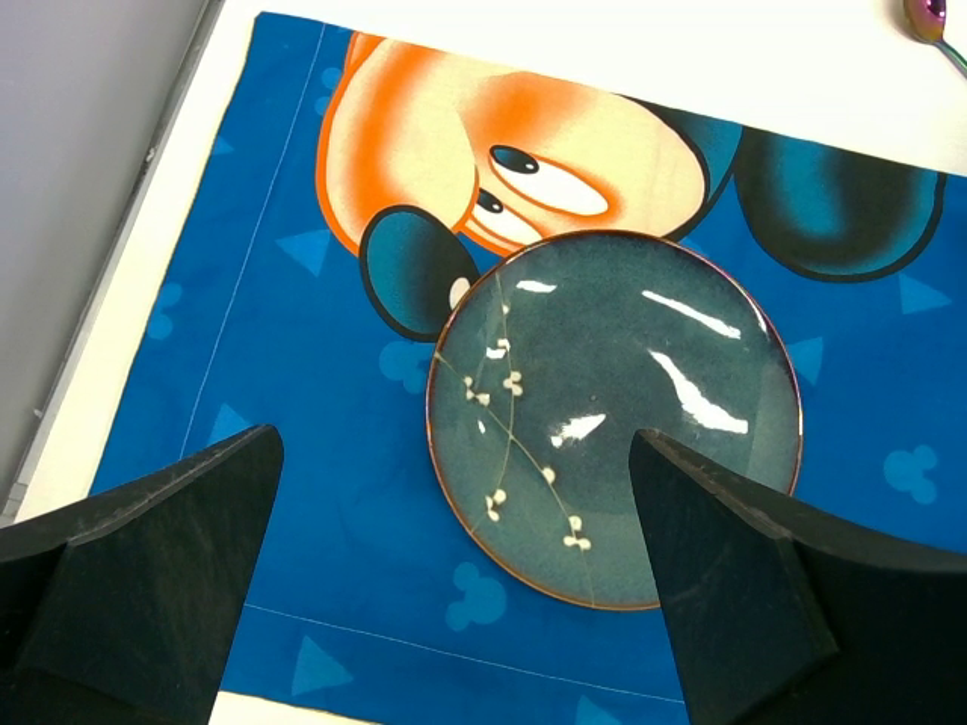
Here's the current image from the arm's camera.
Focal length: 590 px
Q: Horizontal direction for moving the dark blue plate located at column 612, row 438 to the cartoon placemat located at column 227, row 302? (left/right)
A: left
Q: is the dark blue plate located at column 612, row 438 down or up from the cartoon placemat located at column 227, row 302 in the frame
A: down
